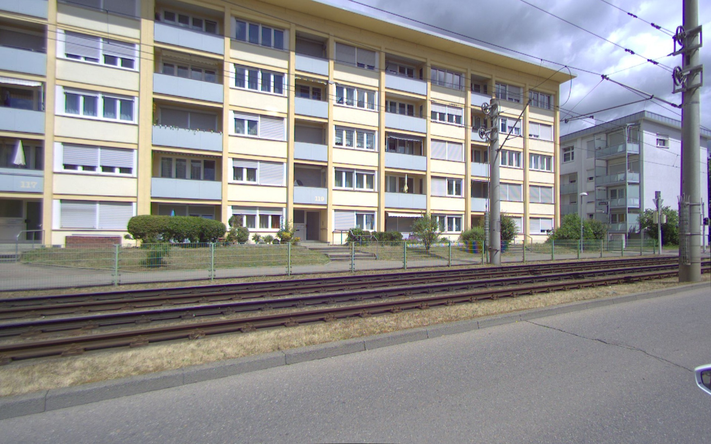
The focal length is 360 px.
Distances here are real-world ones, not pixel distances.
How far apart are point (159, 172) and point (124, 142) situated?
7.35 feet

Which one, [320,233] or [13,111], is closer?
[13,111]

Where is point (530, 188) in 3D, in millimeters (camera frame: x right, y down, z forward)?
(14691, -2954, 31119)

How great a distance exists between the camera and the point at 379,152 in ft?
80.5

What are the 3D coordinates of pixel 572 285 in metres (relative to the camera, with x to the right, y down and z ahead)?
(6.27, 1.72, 10.66)

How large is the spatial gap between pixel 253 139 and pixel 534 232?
2394 centimetres

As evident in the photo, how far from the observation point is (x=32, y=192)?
16.9m

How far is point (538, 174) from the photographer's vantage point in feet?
103

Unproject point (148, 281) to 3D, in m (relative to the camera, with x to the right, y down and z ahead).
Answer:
(-6.03, 1.56, 10.47)

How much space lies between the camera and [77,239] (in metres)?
17.1

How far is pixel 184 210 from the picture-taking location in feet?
67.3

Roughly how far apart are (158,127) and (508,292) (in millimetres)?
18483

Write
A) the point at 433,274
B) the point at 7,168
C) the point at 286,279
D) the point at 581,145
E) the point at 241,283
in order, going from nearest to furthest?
1. the point at 241,283
2. the point at 286,279
3. the point at 433,274
4. the point at 7,168
5. the point at 581,145

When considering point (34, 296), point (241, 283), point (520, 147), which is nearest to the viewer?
point (34, 296)

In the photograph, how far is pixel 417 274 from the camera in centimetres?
1171

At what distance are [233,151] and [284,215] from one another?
14.9 ft

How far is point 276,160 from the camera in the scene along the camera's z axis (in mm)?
21970

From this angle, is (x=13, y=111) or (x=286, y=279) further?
(x=13, y=111)

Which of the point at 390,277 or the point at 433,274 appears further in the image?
the point at 433,274

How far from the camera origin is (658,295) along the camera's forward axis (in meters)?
8.10

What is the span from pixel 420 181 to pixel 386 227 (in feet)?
19.5

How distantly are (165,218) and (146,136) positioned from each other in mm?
4702

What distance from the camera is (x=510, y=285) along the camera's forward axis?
9.51 meters
